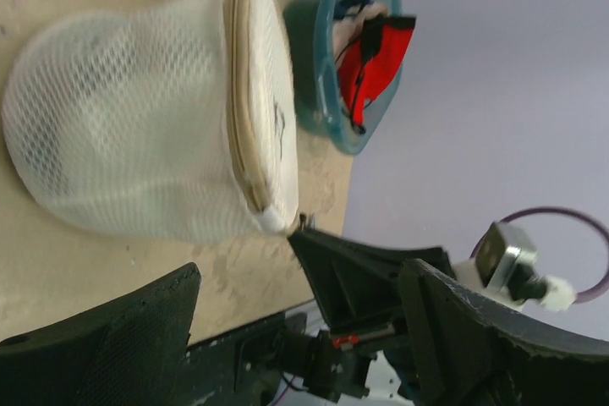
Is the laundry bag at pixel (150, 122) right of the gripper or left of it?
left
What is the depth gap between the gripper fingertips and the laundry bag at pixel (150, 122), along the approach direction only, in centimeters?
8.0 cm
